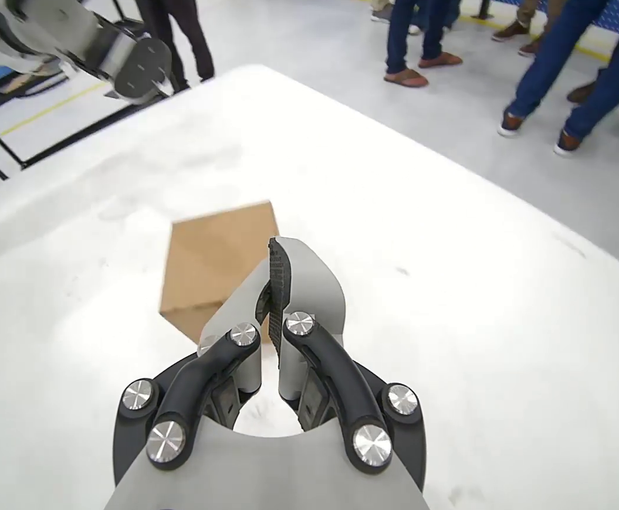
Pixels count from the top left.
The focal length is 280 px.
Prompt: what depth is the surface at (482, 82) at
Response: 164.6 centimetres

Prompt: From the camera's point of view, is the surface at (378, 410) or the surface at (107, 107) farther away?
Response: The surface at (107, 107)

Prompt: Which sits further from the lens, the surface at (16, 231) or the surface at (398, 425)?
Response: The surface at (16, 231)

